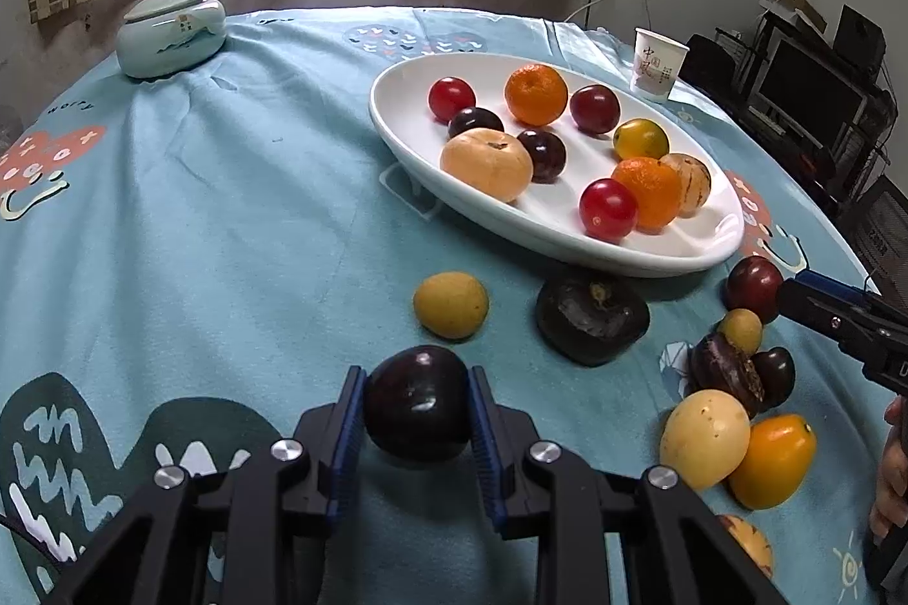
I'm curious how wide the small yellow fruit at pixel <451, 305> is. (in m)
Roughly 0.028 metres
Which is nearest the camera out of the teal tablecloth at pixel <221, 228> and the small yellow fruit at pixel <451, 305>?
The small yellow fruit
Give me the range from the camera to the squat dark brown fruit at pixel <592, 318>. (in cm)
Roughly 14.0 centimetres
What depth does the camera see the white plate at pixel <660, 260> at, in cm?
Roughly 14.1 centimetres
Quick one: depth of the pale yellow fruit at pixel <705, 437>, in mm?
Roughly 99 millimetres
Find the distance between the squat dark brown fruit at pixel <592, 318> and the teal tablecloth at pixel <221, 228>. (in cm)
Roughly 17.2 centimetres
